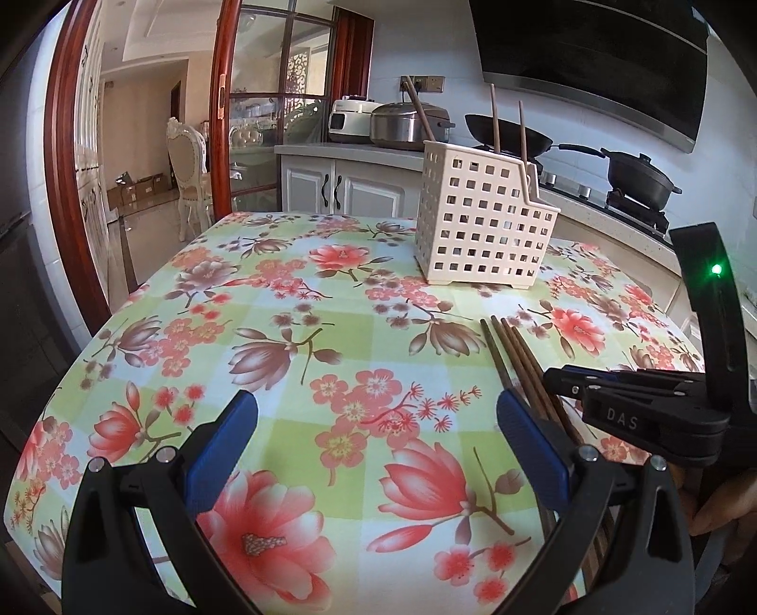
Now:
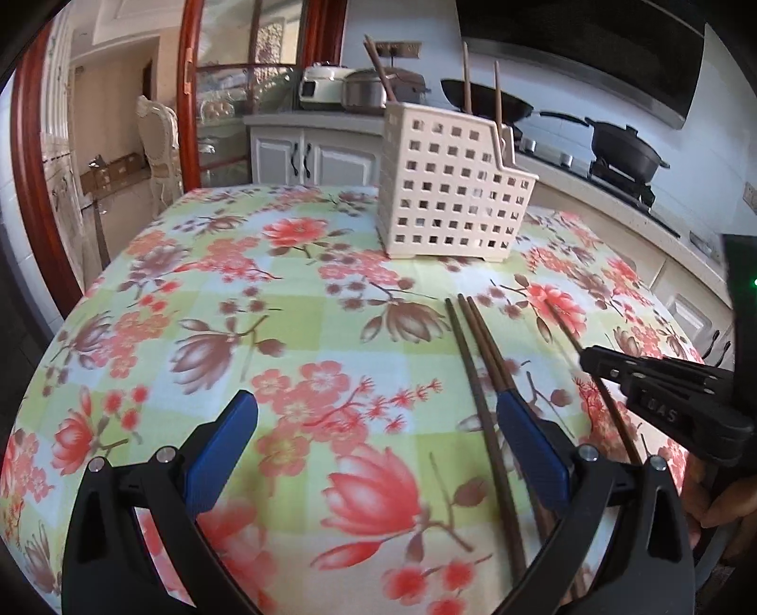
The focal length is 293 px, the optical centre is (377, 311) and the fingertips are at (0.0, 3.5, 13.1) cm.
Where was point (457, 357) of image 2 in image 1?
[493, 369]
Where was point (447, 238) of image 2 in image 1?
[480, 266]
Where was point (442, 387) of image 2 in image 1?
[481, 393]
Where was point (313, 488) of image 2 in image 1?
[371, 478]
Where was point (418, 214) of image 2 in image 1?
[456, 243]
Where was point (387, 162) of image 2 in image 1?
[427, 196]
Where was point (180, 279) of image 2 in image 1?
[231, 292]
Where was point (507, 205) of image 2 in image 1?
[533, 236]
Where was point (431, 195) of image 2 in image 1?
[467, 227]
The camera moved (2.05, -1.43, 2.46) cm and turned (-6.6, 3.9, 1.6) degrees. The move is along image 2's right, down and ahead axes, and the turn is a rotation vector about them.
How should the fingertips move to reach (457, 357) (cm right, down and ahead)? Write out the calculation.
Match in image 1: (493, 369)
Lens distortion: too large to triangulate
Depth by eye ≈ 19.5 cm
Right of the camera ≈ 5.5 cm
Down from the camera ≈ 3.2 cm
From the fingertips = (right, down, depth) - fingertips = (5.5, 3.2, 19.5) - (0.0, 3.5, 13.1) = (5.5, -0.3, 6.4) cm
Between the fingers? no
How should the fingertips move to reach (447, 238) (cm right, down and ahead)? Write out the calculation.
Match in image 1: (480, 266)
Lens distortion: too large to triangulate
Depth by eye ≈ 27.9 cm
Right of the camera ≈ 7.0 cm
Down from the camera ≈ -7.2 cm
From the fingertips = (right, down, depth) - fingertips = (7.0, -7.2, 27.9) - (0.0, 3.5, 13.1) = (7.0, -10.7, 14.8) cm
Between the fingers? no
